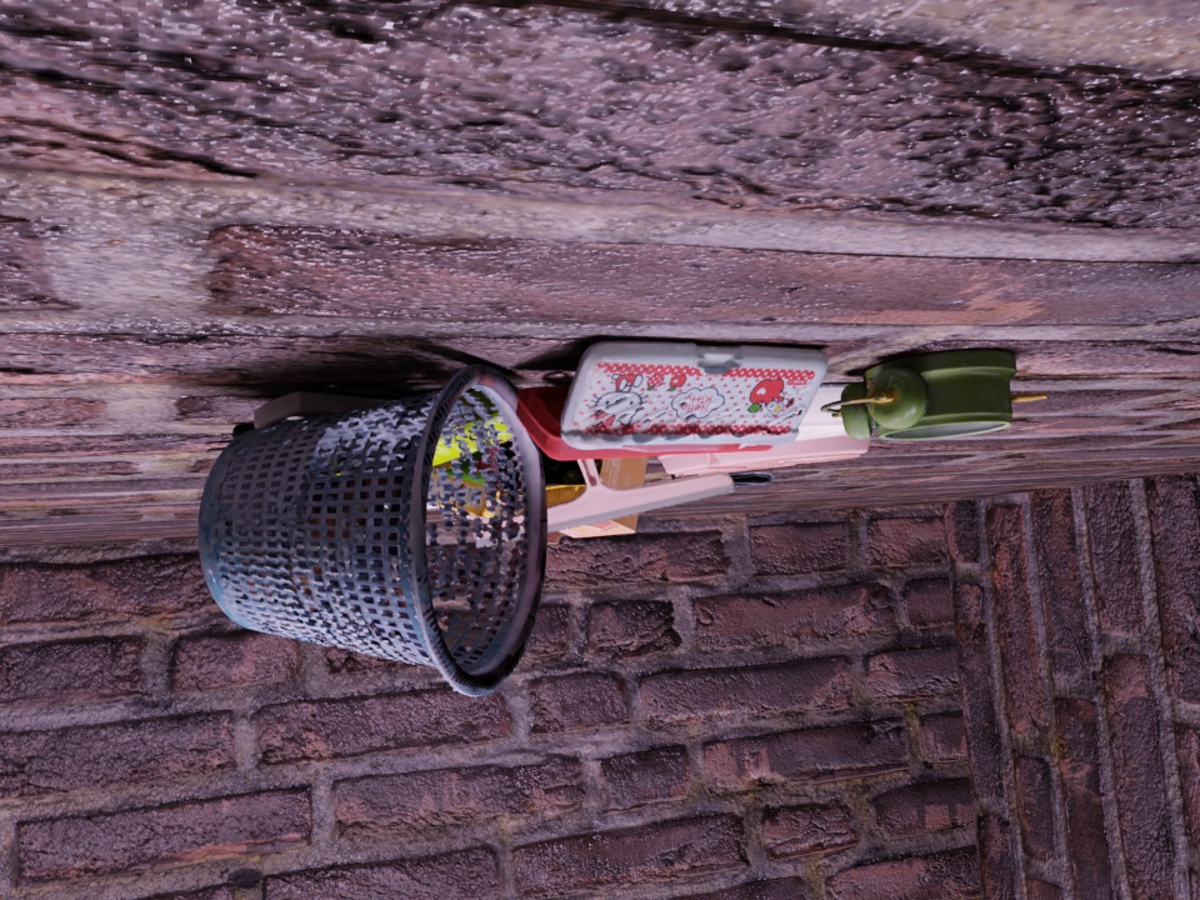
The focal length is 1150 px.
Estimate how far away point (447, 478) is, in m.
1.193
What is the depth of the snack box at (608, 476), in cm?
115.3
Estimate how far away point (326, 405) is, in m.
0.899
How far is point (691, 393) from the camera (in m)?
0.766
